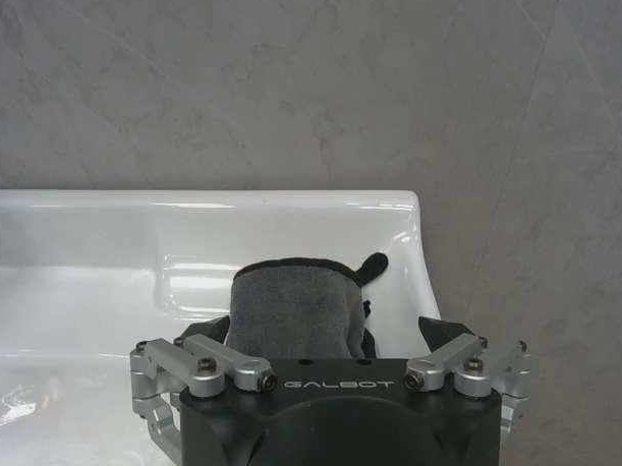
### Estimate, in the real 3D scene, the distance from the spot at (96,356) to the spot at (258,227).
15.7 centimeters

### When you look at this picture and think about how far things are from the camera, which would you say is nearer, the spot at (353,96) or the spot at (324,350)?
the spot at (324,350)

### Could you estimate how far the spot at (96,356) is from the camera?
29.3 centimeters

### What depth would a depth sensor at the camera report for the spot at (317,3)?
27.0 centimeters

